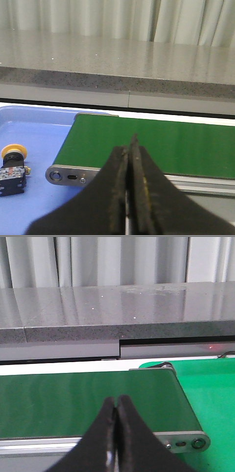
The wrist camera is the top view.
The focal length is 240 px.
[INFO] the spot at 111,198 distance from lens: 7 cm
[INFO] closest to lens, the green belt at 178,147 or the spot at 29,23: the green belt at 178,147
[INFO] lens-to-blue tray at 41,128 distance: 52 cm
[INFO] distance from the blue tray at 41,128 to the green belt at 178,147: 30 cm
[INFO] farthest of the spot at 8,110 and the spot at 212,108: the spot at 212,108
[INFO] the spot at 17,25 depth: 112 cm
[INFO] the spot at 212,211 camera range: 35 cm
